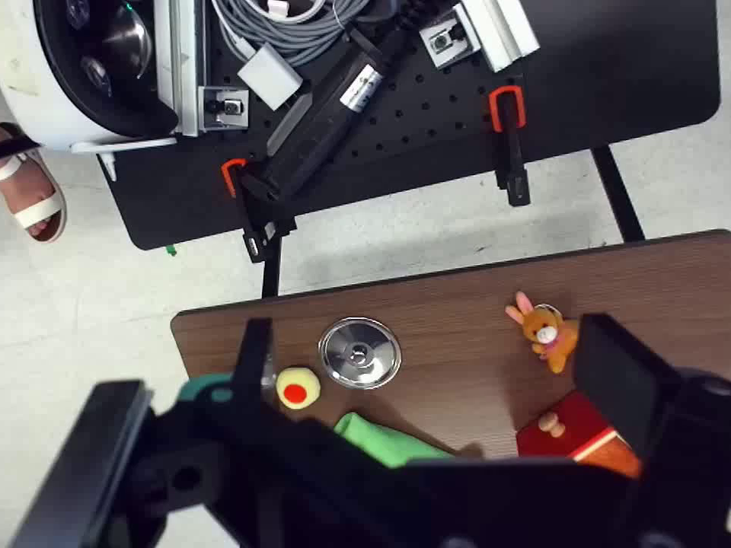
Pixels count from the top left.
In camera coordinates, the brown table @ x=454, y=342 has a depth of 64.7 cm.
In camera coordinates, the spot at pixel x=404, y=253 has a depth of 137.7 cm.
In camera coordinates, the red-fronted drawer @ x=573, y=419 has a depth of 60.5 cm.
In camera coordinates, the spot at pixel x=660, y=490 has a depth of 8.3 cm.
In camera coordinates, the pale yellow ball @ x=299, y=384 has a depth of 66.2 cm.
In camera coordinates, the spot at pixel x=110, y=527 has a depth of 8.1 cm.
In camera coordinates, the orange plush rabbit @ x=547, y=336 has a depth of 59.7 cm.
Of the black bench @ x=622, y=75 and the shiny metal lid @ x=360, y=353, the one farther from the camera is the shiny metal lid.
